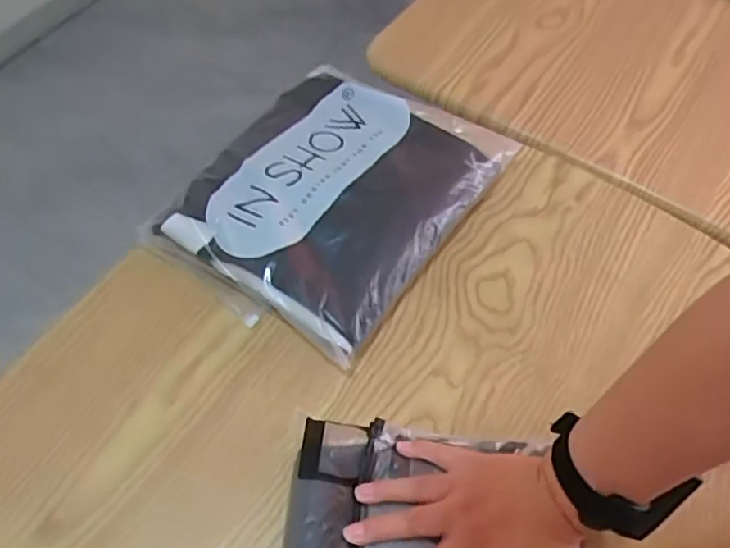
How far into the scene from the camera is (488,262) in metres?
0.605

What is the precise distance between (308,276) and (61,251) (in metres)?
1.212

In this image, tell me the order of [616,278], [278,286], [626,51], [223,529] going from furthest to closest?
[626,51]
[616,278]
[278,286]
[223,529]

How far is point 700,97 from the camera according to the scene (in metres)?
0.753

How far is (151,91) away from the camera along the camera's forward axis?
1.697 metres

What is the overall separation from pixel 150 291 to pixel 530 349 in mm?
347

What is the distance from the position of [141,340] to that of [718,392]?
439 mm

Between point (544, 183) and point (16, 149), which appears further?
point (16, 149)

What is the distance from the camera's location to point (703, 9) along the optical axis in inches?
32.70

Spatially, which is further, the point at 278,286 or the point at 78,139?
the point at 78,139

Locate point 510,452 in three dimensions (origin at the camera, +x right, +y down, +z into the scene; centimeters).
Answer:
(11.3, 13.8, 48.5)

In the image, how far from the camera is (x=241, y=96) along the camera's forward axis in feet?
5.983

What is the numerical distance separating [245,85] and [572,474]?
1.642 meters

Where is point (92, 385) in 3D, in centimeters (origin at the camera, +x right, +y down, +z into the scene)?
(-22.5, 9.2, 51.8)

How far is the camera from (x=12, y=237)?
4.780 feet

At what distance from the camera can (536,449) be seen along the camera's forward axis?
0.485 metres

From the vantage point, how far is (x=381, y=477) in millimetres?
475

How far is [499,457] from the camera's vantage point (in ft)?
1.543

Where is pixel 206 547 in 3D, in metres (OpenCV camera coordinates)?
(-0.115, 0.200, 0.457)

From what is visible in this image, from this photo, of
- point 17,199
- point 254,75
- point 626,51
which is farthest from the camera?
point 254,75

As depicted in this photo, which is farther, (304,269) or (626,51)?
(626,51)

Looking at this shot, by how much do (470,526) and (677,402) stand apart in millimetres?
172

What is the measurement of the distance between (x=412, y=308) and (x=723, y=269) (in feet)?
1.028
